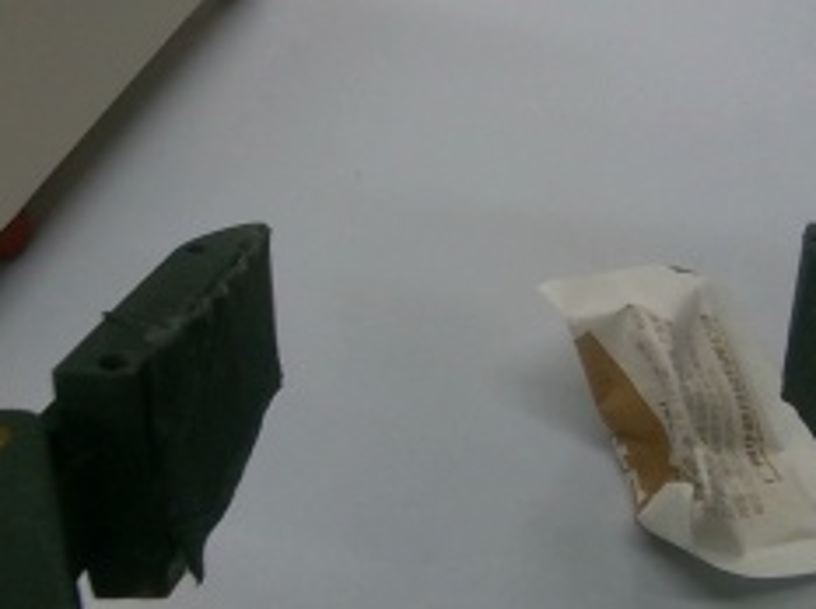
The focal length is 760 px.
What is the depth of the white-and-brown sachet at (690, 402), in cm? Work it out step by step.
Physical size ≈ 5.9 cm
Endpoints: (624, 270), (776, 574)
Size in pixels = sqrt((776 - 624)^2 + (574 - 270)^2) = 340 px
Distance = focal length * physical size / size in pixels = 760 * 5.9 / 340 = 13.2 cm
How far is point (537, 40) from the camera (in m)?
0.239
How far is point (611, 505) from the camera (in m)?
0.145
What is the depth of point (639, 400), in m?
0.142
